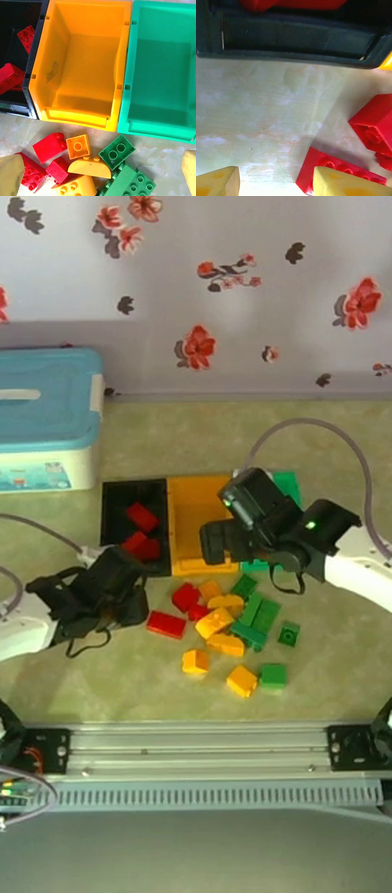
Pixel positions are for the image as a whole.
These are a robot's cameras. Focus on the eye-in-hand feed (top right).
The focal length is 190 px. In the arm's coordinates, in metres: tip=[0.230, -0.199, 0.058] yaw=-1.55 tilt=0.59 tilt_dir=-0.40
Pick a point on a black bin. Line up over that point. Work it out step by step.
Black bin: pixel (287, 40)
Spot straight below the gripper: (259, 147)
Offset right in the picture ≈ 0.008 m
Offset up in the picture ≈ 0.068 m
Picture right, in the arm's axes = (cos(yaw), sin(yaw)) = (cos(-1.55), sin(-1.55)) = (0.021, -1.000)
Picture up, in the arm's axes = (-sin(yaw), cos(yaw)) = (1.000, 0.021)
Move = offset right * picture right + offset up * picture up = 0.008 * (0.021, -1.000) + 0.068 * (1.000, 0.021) = (0.068, -0.007) m
New position = tip + move = (0.230, -0.199) + (0.068, -0.007) = (0.298, -0.206) m
Length of the move = sqrt(0.068^2 + (-0.007)^2) = 0.068 m
Lined up before moving (within 0.02 m)? 0.068 >= 0.02, so no
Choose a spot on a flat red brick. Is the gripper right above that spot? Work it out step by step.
Flat red brick: pixel (314, 161)
Spot straight below the gripper: (259, 147)
Offset right in the picture ≈ 0.038 m
Offset up in the picture ≈ -0.009 m
Picture right, in the arm's axes = (cos(yaw), sin(yaw)) = (cos(-1.55), sin(-1.55)) = (0.021, -1.000)
Picture up, in the arm's axes = (-sin(yaw), cos(yaw)) = (1.000, 0.021)
Move = offset right * picture right + offset up * picture up = 0.038 * (0.021, -1.000) + (-0.009) * (1.000, 0.021) = (-0.008, -0.038) m
New position = tip + move = (0.230, -0.199) + (-0.008, -0.038) = (0.222, -0.237) m
Length of the move = sqrt((-0.008)^2 + (-0.038)^2) = 0.039 m
Lined up (within 0.02 m)? 0.039 >= 0.02, so no
